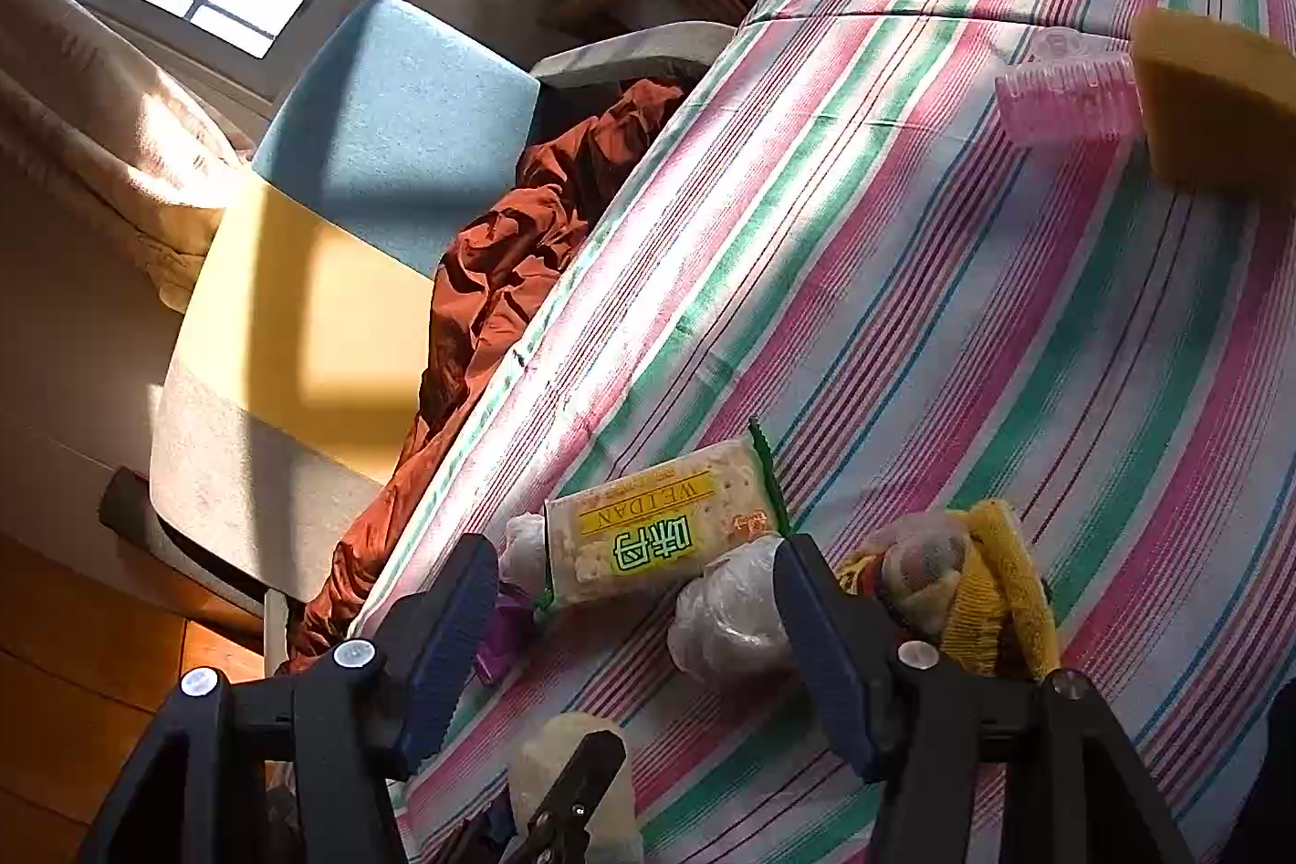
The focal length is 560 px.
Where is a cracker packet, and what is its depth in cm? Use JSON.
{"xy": [638, 531], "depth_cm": 22.0}
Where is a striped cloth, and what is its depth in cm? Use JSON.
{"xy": [943, 313], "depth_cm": 19.1}
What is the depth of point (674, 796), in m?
0.185
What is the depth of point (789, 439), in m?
0.227
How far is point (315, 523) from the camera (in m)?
0.961
